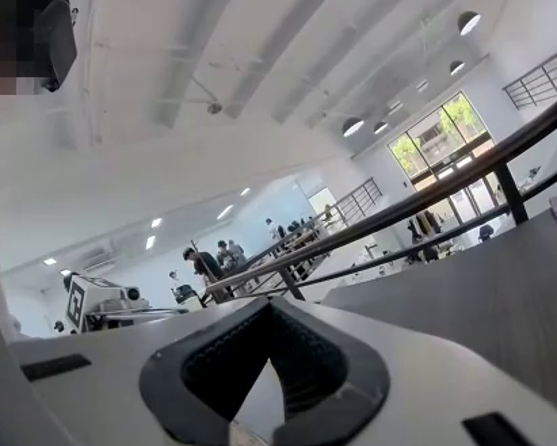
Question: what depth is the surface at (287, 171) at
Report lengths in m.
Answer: Roughly 4.767 m.

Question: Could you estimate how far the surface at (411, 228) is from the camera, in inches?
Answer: Roughly 284.5 in.

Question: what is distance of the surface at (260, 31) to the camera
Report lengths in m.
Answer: Roughly 2.297 m.

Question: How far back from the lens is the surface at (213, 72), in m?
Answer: Roughly 2.637 m.

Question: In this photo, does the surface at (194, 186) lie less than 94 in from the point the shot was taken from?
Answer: No.

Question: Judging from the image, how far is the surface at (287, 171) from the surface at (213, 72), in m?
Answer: Roughly 2.716 m.

